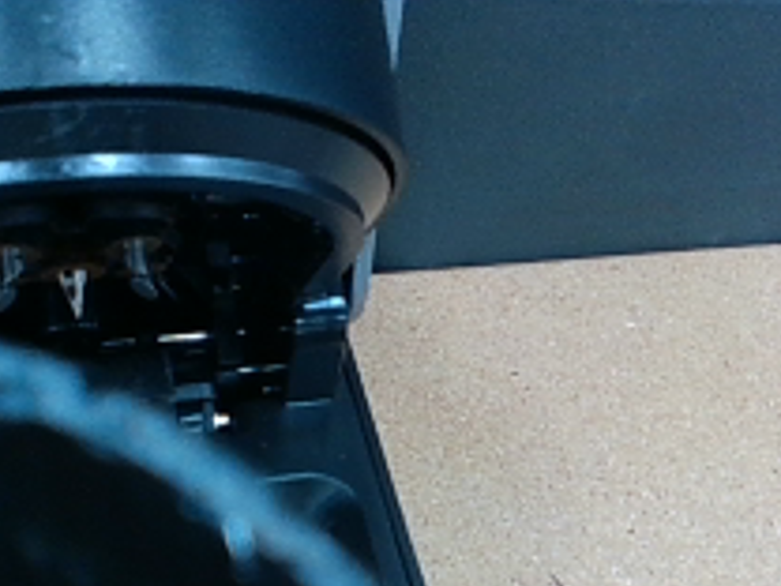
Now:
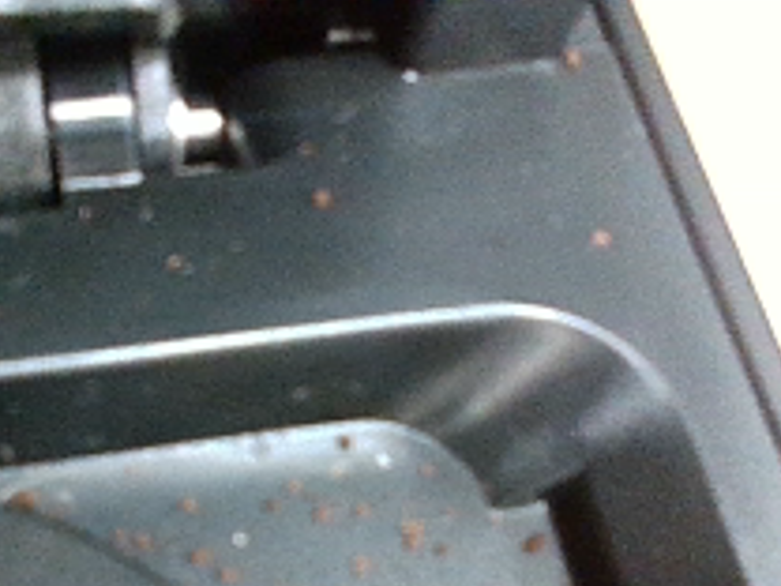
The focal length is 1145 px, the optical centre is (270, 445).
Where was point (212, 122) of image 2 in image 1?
[226, 420]
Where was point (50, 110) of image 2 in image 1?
[181, 422]
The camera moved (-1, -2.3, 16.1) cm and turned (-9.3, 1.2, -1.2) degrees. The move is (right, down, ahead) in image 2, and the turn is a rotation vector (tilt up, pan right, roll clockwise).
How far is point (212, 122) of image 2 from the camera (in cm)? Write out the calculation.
Match in image 1: (226, 420)
Lens distortion: small
Corrected for the turn = (226, 420) rotated by (9.3, -1.2, 1.2) degrees = (203, 230)
Parallax in y = 230 - 122 = 108 px
Pixels from centre = 230 - 445 = -215 px
Depth = (focal length × move down - pixels from centre × move ahead) / parallax = (1145 × (-2.3) - (-215) × 16.1) / 108 = (-2633.5 - (-3461.5)) / 108 = 828 / 108 = 7.7 cm
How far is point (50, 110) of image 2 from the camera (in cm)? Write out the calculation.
Match in image 1: (181, 422)
Lens distortion: small
Corrected for the turn = (181, 422) rotated by (9.3, -1.2, 1.2) degrees = (158, 231)
Parallax in y = 231 - 110 = 121 px
Pixels from centre = 231 - 445 = -214 px
Depth = (focal length × move down - pixels from centre × move ahead) / parallax = (1145 × (-2.3) - (-214) × 16.1) / 121 = (-2633.5 - (-3445.4)) / 121 = 811.9 / 121 = 6.7 cm
